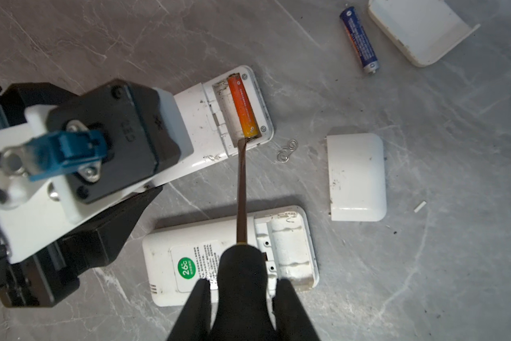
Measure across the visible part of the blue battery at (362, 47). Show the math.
True span ≈ 4.4 cm
Opposite edges: (346, 9), (374, 73)
Apparent span = √((374 − 346)² + (73 − 9)²) = 70 px
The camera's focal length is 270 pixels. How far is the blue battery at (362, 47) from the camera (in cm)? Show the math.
Distance from the camera = focal length × true span / apparent span = 270 × 4.4 / 70 = 17.0 cm
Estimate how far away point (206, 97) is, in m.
0.194
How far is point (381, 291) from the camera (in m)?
0.179
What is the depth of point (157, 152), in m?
0.085
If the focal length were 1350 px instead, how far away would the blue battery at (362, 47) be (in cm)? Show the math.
Distance from the camera = focal length × true span / apparent span = 1350 × 4.4 / 70 = 84.9 cm
